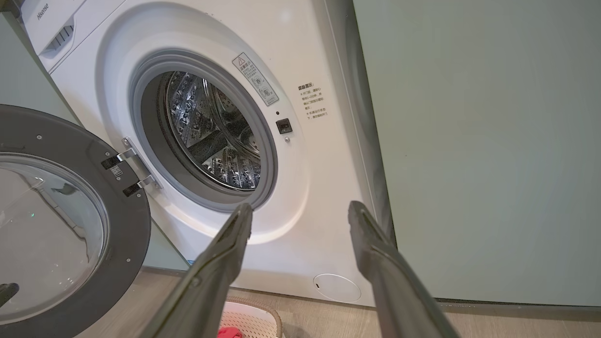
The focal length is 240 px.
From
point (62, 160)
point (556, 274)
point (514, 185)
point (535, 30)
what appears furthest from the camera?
point (62, 160)

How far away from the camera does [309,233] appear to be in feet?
1.525

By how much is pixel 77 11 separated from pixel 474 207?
698 mm

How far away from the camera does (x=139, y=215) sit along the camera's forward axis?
0.546 m

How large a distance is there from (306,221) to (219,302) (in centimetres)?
38.8

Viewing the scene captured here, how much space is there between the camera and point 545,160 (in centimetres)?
27.5

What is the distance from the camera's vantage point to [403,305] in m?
0.060

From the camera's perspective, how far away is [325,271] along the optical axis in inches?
20.40

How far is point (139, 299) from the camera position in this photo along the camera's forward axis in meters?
0.833

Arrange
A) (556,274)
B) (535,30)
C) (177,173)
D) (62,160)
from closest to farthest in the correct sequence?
(535,30)
(556,274)
(62,160)
(177,173)

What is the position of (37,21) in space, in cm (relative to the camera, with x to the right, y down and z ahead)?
(-51.0, -28.8, 42.1)

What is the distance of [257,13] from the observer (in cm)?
28.1

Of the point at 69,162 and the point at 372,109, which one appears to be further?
the point at 69,162

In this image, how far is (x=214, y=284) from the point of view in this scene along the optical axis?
65 mm

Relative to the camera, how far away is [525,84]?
24.3 cm

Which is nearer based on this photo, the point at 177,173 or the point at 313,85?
the point at 313,85

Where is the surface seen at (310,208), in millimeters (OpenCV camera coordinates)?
(18, 72, 429)

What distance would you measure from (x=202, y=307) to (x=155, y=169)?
1.902 feet

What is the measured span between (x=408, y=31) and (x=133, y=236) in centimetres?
65.2

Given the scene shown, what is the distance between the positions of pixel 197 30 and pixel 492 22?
0.352 metres

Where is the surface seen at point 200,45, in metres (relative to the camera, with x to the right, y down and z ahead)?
(-0.146, -0.180, 0.342)

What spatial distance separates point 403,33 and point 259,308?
532 millimetres

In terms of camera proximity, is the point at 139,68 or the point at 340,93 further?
the point at 139,68
